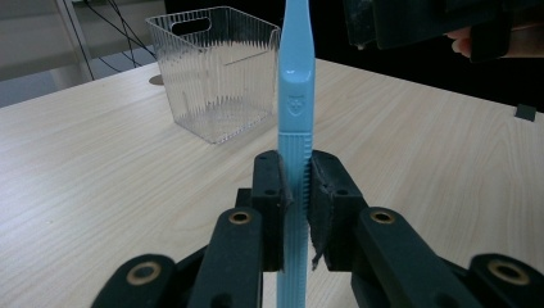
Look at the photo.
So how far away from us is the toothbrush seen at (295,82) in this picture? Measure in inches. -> Approx. 3.1 inches.
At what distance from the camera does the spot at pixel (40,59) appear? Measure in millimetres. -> Approx. 1248 millimetres.
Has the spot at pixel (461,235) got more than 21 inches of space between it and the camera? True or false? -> False.
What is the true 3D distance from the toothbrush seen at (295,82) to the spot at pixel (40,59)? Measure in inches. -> Approx. 64.0 inches.
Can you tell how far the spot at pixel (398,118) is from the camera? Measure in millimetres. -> Approx. 368 millimetres.
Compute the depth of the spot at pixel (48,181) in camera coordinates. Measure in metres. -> Approx. 0.251 metres.
